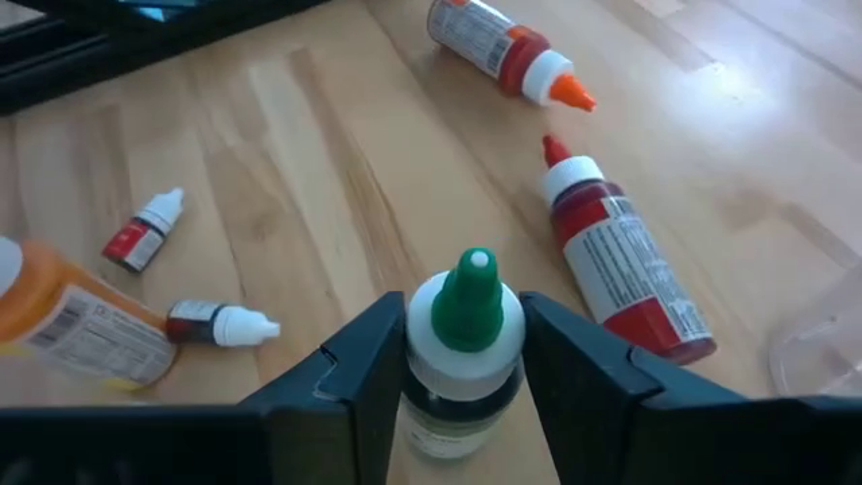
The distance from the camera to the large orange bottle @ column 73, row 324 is fifteen centimetres.
